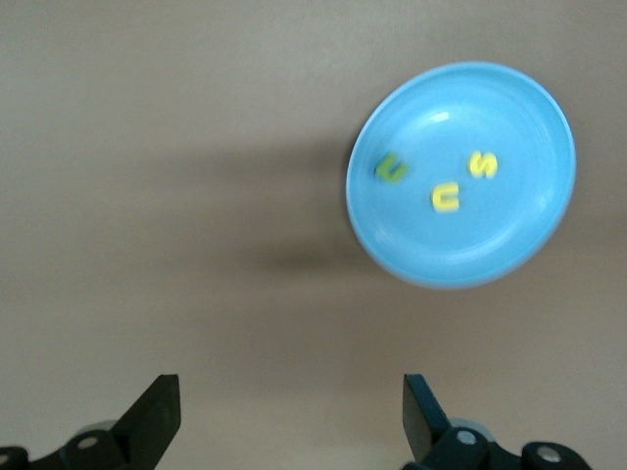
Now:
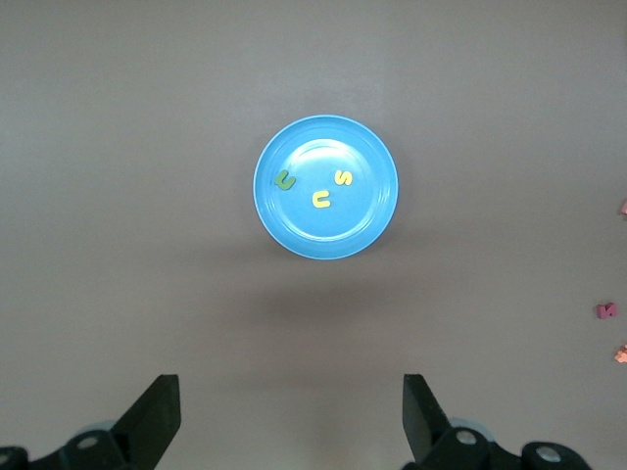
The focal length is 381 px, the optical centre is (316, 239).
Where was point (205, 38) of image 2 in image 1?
out of view
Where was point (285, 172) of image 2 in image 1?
[393, 155]
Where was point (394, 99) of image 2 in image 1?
[579, 30]
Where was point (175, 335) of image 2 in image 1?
[229, 379]
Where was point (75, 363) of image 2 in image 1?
[100, 412]
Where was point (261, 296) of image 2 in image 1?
[346, 329]
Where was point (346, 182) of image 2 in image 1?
[486, 170]
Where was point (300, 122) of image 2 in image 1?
[425, 76]
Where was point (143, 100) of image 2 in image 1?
[163, 43]
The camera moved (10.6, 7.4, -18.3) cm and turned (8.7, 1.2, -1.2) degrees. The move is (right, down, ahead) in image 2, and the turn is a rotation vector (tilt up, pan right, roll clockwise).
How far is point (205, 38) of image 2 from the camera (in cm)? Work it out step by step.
Match in image 1: out of view, so can't triangulate
Depth: about 50.5 cm
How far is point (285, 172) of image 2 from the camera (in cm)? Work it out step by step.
Match in image 1: (393, 155)
Lens distortion: small
Without the rotation = (393, 155) rotated by (-8.7, -1.2, 1.2) degrees = (384, 216)
Disparity in x = 384 - 285 = 99 px
Pixels from centre = 384 - 316 = 68 px
Depth = (focal length * move right - pixels from centre * move ahead) / disparity = (381 * 10.6 - 68 * (-18.3)) / 99 = (4038.6 - (-1244.4)) / 99 = 5283 / 99 = 53.4 cm
